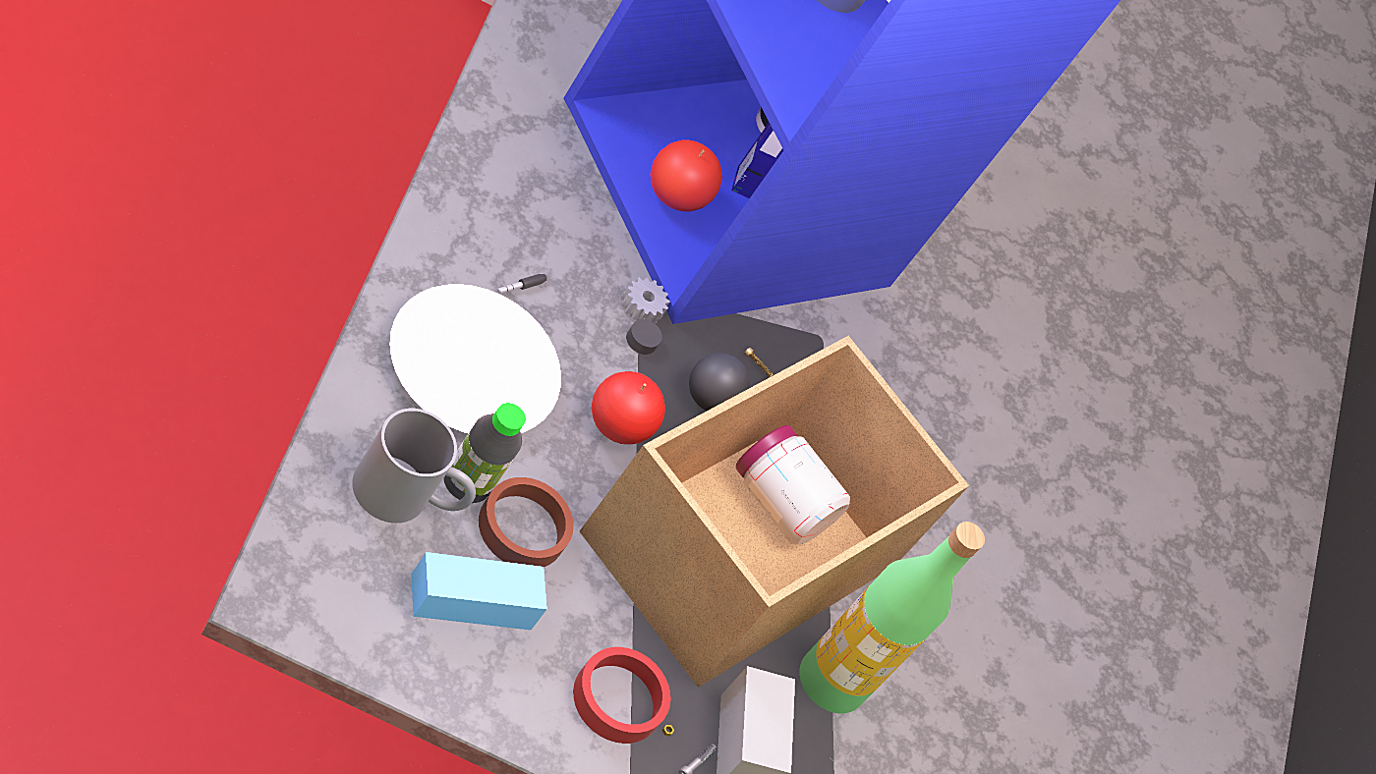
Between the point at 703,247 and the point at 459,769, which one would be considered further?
the point at 459,769

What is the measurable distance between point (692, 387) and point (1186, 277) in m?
0.754

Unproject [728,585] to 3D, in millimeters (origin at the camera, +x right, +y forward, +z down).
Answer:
(39, 2854, 192)

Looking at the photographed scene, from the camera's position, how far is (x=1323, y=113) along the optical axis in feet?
12.581

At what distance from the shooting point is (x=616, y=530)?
116.10 inches

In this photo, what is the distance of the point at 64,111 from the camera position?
412.1 cm

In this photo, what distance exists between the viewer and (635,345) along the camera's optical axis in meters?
3.145

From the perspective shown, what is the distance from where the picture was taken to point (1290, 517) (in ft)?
11.198

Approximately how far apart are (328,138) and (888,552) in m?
1.545

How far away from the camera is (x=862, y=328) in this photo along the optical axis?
3.303 meters

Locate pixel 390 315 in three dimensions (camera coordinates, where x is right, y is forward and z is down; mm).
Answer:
(-306, 3047, -73)

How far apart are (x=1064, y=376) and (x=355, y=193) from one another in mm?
1280

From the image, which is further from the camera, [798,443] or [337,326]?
[337,326]

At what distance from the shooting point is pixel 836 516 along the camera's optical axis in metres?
3.081

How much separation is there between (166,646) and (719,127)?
39.48 inches

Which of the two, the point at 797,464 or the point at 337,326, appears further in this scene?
the point at 337,326

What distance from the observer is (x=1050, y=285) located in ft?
11.353
